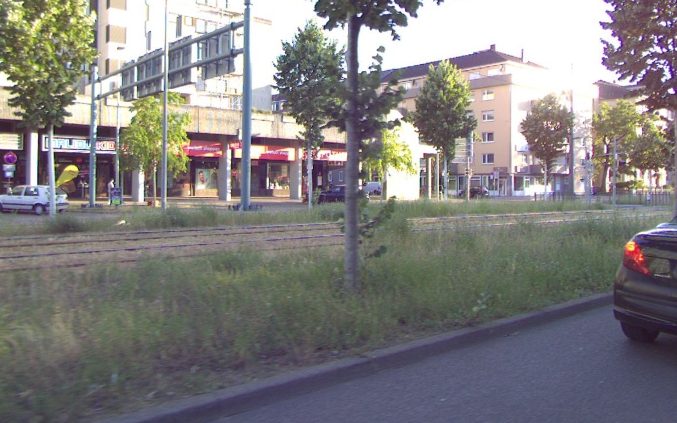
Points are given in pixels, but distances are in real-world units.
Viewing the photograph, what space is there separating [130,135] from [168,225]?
54.0 feet

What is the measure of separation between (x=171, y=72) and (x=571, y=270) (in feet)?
63.1

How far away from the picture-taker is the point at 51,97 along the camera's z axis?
46.6 feet

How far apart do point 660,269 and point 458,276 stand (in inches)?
79.7

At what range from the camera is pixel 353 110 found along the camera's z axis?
6.22 meters

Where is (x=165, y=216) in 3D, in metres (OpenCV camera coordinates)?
(-4.86, 0.14, 15.24)

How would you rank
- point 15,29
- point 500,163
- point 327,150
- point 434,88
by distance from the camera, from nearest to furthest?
1. point 15,29
2. point 434,88
3. point 327,150
4. point 500,163

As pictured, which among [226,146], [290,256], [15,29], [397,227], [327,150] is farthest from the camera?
[327,150]

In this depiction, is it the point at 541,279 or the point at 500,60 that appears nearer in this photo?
the point at 541,279

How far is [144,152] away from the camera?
31.2 m

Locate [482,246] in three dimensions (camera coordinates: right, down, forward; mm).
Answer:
(2390, 555, 9898)

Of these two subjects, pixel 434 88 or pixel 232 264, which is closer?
pixel 232 264

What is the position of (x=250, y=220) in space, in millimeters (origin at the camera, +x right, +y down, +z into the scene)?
(-2648, 272, 16602)

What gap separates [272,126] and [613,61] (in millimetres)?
32314

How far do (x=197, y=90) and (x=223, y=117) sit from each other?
1450cm

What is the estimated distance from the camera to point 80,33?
14.4 m

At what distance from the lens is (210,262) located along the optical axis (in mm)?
7717

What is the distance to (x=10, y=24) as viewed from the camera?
41.0 ft

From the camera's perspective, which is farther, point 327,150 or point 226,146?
point 327,150

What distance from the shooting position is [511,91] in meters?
74.7

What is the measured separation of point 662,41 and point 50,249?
14.0 m

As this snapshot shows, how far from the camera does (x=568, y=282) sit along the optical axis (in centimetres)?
747

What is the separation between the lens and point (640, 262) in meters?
5.00
